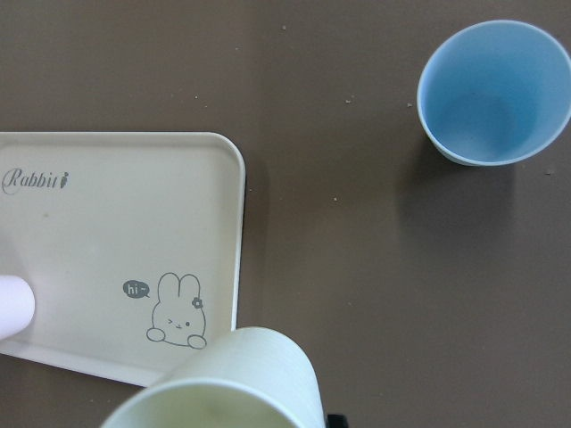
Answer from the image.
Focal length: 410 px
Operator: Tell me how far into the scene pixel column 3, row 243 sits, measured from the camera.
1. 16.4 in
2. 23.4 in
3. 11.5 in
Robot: 1
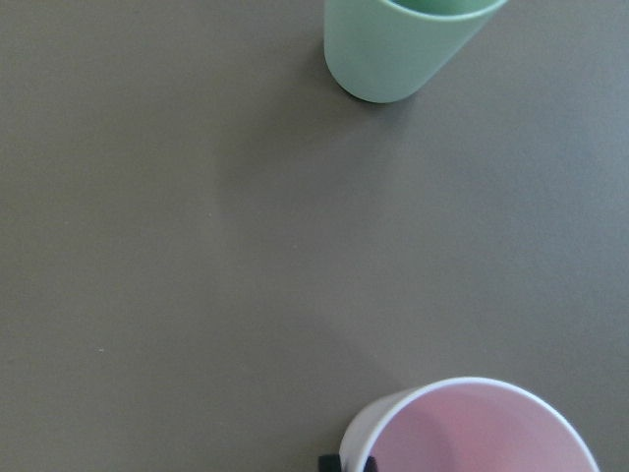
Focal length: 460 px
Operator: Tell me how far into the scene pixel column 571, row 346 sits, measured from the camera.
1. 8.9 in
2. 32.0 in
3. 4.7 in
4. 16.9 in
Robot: 1
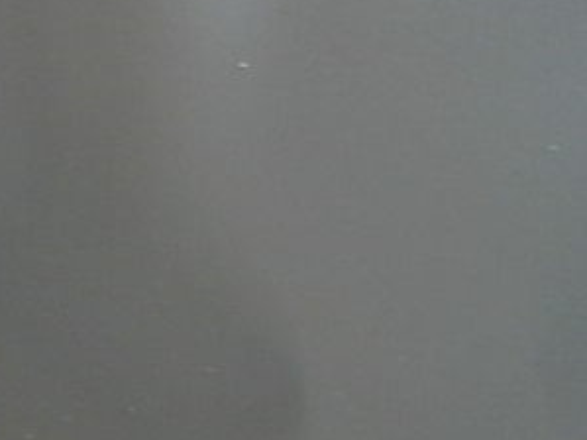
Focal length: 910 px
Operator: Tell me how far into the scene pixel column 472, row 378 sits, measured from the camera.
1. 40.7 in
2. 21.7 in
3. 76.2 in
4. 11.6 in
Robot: 4
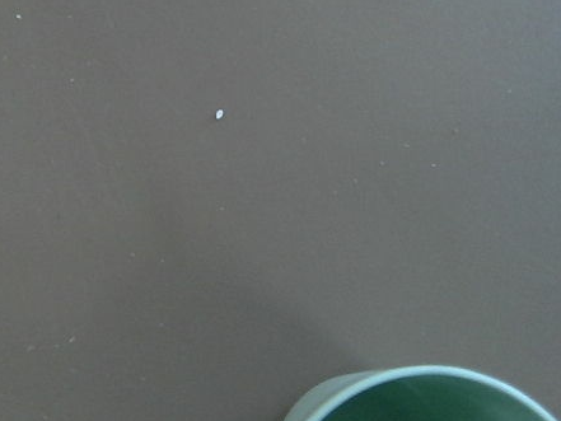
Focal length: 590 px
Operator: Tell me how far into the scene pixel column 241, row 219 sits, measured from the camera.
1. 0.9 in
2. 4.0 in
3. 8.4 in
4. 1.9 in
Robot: 3
